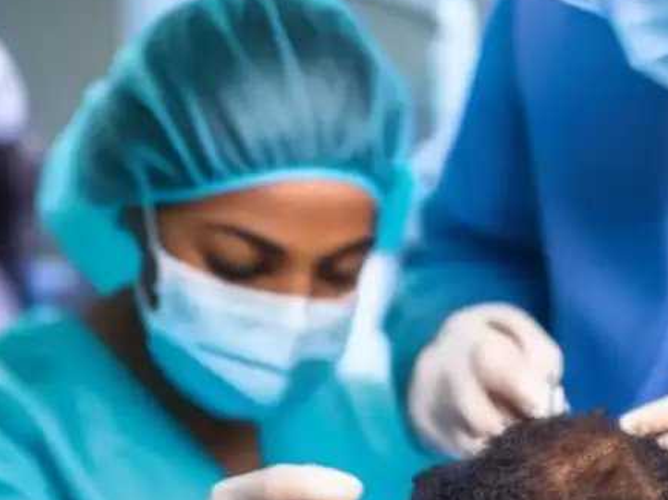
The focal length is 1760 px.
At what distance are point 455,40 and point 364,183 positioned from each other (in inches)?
15.8

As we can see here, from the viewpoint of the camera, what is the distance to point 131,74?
133 centimetres

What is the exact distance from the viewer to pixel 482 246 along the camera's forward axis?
1505mm

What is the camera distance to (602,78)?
4.45 ft

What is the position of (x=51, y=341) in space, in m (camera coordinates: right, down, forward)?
(-0.21, 0.07, 1.33)

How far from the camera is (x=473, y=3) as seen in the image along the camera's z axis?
167 cm

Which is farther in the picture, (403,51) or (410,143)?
(403,51)

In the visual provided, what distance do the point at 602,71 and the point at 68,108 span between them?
2.71 ft

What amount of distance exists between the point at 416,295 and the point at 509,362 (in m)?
0.21

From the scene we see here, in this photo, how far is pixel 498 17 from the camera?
1.44 meters

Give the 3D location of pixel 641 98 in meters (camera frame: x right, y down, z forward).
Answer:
(0.24, -0.12, 1.34)

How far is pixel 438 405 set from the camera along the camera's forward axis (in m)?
1.31

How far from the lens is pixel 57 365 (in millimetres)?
1313

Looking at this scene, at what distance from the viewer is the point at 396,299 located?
4.89 feet

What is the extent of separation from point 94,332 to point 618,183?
0.42 m

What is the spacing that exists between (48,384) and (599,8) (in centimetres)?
48

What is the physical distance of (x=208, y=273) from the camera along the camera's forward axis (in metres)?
1.29

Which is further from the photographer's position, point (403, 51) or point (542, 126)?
point (403, 51)

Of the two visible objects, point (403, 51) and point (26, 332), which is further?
point (403, 51)

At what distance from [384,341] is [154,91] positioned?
313mm

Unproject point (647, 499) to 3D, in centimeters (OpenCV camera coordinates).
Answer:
(17, 13, 93)
